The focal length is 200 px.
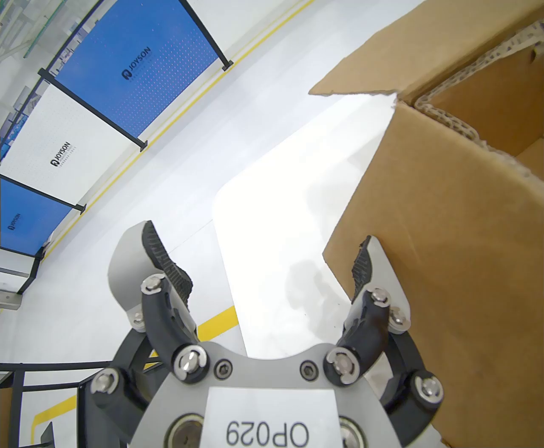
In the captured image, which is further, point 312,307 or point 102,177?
point 102,177

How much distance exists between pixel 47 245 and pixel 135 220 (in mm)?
2519

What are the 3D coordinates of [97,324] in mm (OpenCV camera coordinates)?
(-1441, 824, 1678)

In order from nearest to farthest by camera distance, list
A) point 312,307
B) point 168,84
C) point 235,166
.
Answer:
1. point 312,307
2. point 235,166
3. point 168,84

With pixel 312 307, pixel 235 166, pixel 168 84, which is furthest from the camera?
pixel 168 84

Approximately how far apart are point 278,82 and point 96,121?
6.915ft

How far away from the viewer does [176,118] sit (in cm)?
233.5

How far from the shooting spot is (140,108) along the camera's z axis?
2.262 m

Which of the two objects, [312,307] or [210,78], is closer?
[312,307]

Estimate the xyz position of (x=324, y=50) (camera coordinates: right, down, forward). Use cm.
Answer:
(46.2, -137.3, 149.6)

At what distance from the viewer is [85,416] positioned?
83.2 centimetres

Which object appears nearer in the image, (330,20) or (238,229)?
(238,229)

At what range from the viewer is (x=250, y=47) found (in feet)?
6.829

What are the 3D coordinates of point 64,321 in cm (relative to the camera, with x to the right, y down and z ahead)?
(-206.5, 96.0, 196.0)

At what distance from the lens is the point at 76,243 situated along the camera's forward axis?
2.494m

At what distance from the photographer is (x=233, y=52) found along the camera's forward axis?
7.032ft

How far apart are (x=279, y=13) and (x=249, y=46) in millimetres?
449

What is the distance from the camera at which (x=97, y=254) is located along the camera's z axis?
211.0cm

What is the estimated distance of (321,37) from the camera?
1.574 metres

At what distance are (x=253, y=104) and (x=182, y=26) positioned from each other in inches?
46.28

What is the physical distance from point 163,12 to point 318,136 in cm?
253.6

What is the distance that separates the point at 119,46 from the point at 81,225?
7.127 feet

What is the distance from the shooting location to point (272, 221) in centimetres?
32.4
